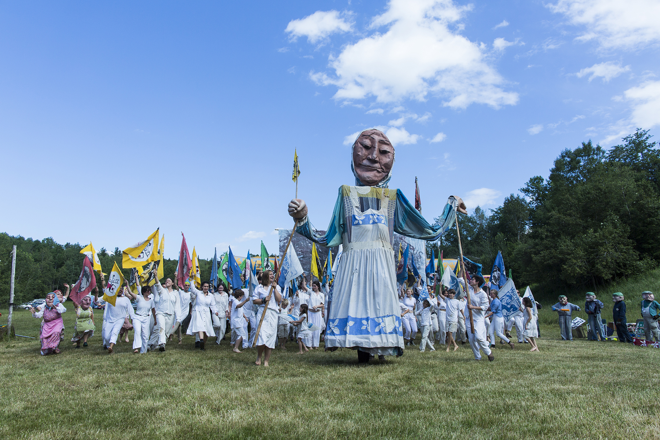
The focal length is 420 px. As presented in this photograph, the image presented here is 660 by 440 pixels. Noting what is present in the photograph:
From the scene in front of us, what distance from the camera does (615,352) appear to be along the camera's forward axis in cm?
1023

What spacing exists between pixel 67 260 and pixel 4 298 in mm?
34633

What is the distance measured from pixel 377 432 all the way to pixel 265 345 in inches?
185

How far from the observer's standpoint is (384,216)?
7848mm

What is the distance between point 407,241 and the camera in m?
25.6

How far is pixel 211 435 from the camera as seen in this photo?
3545mm

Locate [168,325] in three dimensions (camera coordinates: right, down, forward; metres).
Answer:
(-4.49, 2.94, 11.59)

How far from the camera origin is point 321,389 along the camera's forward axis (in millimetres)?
5188

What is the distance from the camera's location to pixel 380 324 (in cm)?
711

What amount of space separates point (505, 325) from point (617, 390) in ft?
35.0

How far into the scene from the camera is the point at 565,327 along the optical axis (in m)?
15.9

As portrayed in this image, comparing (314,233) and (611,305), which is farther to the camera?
(611,305)

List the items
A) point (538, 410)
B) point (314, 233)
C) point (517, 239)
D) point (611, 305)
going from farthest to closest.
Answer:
point (517, 239)
point (611, 305)
point (314, 233)
point (538, 410)

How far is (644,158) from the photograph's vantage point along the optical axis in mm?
41281

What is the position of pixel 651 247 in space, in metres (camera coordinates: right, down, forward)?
(25.46, 2.16, 32.91)

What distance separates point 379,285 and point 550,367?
10.5ft

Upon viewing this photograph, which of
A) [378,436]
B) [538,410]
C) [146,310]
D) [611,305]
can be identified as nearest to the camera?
[378,436]

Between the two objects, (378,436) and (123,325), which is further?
(123,325)

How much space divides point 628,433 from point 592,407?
2.79 feet

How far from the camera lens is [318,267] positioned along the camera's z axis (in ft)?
57.7

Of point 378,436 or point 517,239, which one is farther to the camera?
point 517,239

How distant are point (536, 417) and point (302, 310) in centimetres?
818

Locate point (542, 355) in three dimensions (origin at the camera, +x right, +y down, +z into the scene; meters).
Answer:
(4.80, 3.06, 9.39)
